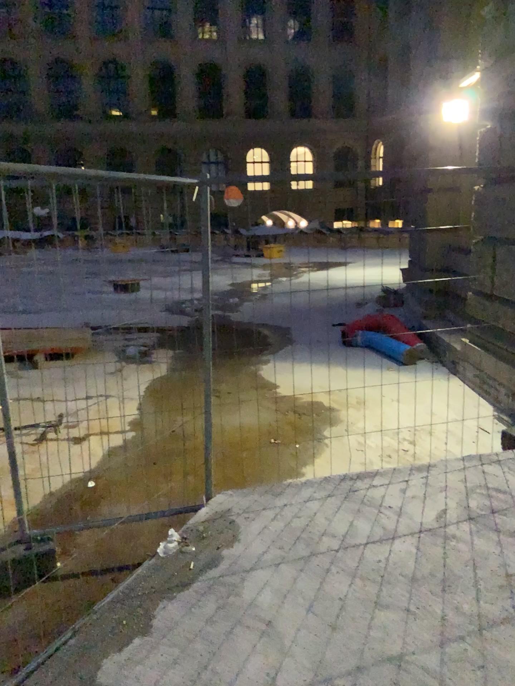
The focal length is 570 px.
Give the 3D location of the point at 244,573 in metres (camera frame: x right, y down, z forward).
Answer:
(-0.05, 1.03, 2.46)

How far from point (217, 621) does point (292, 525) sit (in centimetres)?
71

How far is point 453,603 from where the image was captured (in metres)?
2.20

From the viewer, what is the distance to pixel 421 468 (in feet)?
10.7

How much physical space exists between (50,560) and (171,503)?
0.65 m

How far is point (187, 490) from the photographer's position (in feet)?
10.3

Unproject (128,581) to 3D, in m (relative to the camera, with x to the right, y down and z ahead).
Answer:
(-0.55, 1.06, 2.46)

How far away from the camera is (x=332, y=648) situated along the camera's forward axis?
2.05m

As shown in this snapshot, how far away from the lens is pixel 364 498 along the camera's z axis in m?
3.01

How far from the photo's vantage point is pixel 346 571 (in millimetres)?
2438

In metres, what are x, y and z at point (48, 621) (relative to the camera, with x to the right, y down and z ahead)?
(-0.88, 1.21, 2.42)

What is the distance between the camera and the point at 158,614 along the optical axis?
2.26 m

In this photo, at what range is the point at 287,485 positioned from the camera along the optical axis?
3211 millimetres

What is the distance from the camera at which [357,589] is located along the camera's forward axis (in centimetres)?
232
